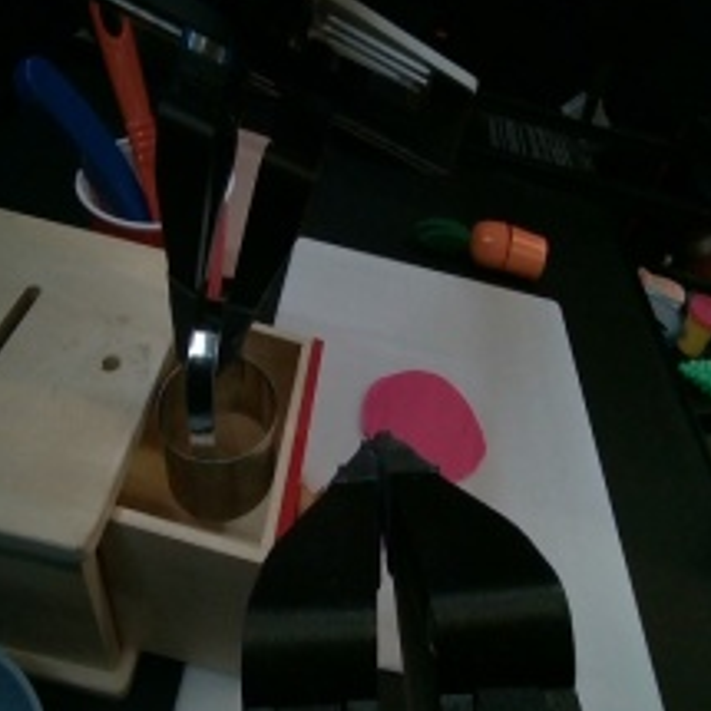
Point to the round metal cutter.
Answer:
[223, 448]

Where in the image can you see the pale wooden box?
(31, 378)

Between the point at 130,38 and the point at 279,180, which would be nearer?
the point at 279,180

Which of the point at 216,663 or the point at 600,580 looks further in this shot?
the point at 600,580

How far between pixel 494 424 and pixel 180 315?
0.239 metres

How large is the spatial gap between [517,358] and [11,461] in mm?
332

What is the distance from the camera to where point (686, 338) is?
0.648 metres

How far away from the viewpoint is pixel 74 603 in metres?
0.193

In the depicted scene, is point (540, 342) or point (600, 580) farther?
point (540, 342)

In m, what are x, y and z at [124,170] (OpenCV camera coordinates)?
(-0.137, -0.082, 0.307)

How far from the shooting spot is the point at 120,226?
0.903 feet

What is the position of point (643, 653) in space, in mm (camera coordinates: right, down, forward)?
(157, 122, 273)

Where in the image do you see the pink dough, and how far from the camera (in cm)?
[421,418], 34.2 cm

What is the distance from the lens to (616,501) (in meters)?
0.334

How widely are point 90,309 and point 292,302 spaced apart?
0.179m

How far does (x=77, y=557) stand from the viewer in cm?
17.2

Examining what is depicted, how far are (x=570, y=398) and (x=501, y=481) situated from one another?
0.095 meters

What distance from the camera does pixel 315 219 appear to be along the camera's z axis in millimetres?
470

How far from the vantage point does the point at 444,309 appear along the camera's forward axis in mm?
422

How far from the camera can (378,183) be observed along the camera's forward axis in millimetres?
524

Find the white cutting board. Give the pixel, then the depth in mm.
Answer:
(610, 603), 288 mm
